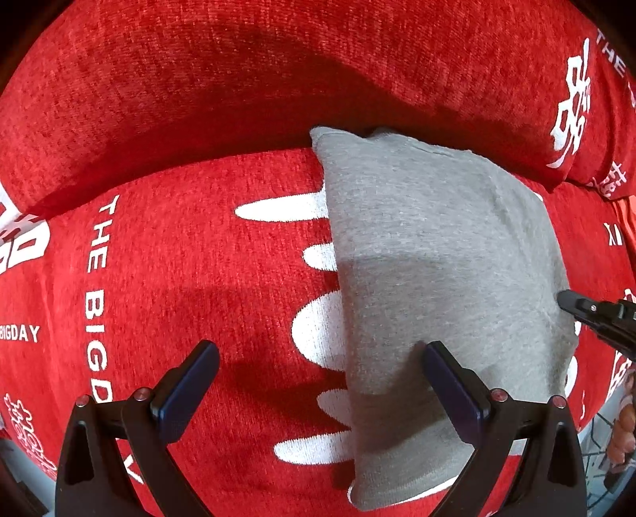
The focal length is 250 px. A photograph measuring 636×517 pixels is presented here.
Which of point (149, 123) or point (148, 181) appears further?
point (148, 181)

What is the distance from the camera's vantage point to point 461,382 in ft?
0.23

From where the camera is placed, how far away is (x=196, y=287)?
0.595 feet

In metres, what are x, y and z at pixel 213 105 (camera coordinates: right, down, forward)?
(-0.081, -0.125, 0.142)

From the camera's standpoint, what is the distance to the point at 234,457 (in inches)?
5.60

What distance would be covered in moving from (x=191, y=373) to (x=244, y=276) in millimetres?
111

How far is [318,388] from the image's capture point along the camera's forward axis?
16.4 cm

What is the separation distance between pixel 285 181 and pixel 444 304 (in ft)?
0.55

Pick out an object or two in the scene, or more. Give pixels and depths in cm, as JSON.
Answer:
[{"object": "red sofa backrest", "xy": [278, 72], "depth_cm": 12.4}, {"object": "small grey garment", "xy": [429, 271], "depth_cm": 11.7}]

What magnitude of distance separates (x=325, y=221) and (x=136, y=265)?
0.597 ft

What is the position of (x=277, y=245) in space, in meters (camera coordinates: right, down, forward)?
(-0.034, -0.020, 0.193)

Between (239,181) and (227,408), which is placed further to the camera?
(239,181)

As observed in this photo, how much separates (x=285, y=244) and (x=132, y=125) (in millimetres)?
173

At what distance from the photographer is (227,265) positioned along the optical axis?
18.8 centimetres

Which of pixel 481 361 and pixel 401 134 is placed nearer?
pixel 481 361

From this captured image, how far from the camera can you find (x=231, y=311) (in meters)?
0.18

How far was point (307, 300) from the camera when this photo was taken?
0.598 feet

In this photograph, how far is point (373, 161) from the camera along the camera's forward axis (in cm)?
16.4
